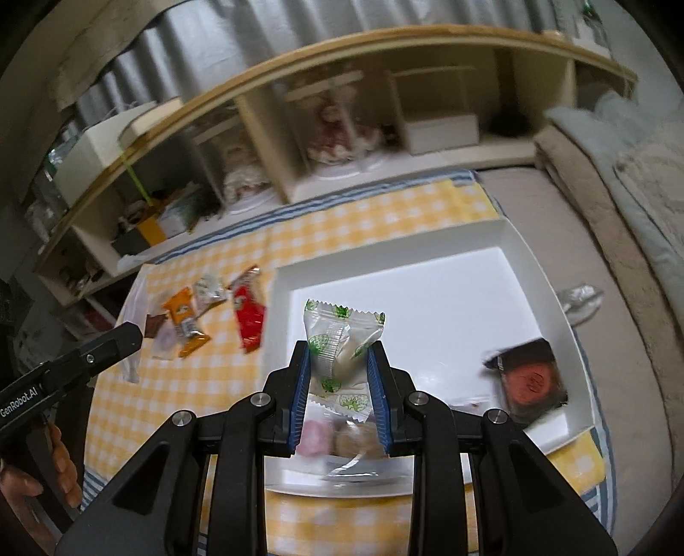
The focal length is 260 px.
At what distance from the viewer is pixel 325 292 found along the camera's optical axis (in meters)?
0.353

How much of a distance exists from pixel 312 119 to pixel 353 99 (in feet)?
0.370

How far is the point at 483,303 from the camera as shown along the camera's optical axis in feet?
0.900

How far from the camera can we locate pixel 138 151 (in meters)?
0.390

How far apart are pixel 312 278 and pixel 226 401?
201 mm

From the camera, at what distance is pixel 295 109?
0.484m

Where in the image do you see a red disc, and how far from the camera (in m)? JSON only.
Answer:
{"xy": [529, 376], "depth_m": 0.181}

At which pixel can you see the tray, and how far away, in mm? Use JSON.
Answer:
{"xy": [427, 274], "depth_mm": 322}

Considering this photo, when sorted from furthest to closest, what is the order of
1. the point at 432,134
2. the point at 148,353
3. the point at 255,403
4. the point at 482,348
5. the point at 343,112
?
the point at 432,134, the point at 343,112, the point at 148,353, the point at 482,348, the point at 255,403

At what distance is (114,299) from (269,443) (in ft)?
3.612

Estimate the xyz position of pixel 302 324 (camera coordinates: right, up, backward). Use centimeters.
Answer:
(-4.3, -5.8, -33.5)

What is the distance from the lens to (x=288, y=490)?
7.10 inches

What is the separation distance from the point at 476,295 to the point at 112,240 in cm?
100.4

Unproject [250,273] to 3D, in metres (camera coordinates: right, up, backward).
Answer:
(-0.130, 0.010, -0.388)

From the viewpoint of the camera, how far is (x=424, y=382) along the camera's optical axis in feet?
0.798

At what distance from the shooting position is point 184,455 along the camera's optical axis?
0.049 metres

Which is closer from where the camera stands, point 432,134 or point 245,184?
point 432,134

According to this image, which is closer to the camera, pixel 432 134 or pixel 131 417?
pixel 131 417

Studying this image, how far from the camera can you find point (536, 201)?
0.361 metres

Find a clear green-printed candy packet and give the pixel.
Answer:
(337, 341)
